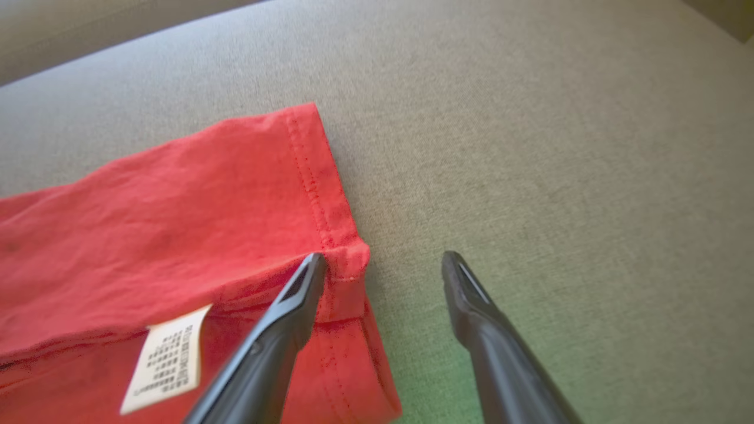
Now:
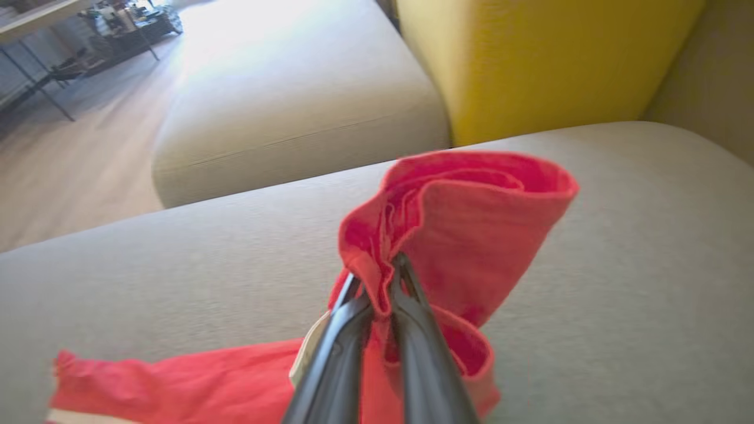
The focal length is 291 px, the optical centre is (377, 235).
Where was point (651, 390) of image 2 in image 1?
[516, 175]
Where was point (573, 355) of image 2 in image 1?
[426, 151]
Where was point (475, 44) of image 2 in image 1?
out of view
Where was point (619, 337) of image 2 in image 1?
[483, 128]
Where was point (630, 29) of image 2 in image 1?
out of view
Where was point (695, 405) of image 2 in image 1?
[569, 185]
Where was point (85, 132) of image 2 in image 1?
out of view
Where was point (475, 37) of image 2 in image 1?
out of view
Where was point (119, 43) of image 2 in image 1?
out of view
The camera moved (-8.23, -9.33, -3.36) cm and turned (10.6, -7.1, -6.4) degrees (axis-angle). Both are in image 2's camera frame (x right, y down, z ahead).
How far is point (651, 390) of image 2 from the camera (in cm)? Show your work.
Same point in image 1: (516, 175)
Lens distortion: too large to triangulate
Depth ≈ 17.6 cm
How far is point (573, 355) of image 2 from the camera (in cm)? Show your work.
Same point in image 1: (426, 151)
Lens distortion: small
Corrected for the turn = (426, 151) rotated by (-10.6, 7.1, 6.4) degrees = (468, 213)
Disparity in y = 213 - 355 = -142 px
Pixels from centre = 213 - 235 = -22 px
Depth = (focal length × move down - pixels from centre × move ahead) / disparity = (291 × (-9.33) - (-22) × (-3.36)) / (-142) = (-2715.03 - 73.92) / (-142) = -2788.95 / (-142) = 19.6 cm
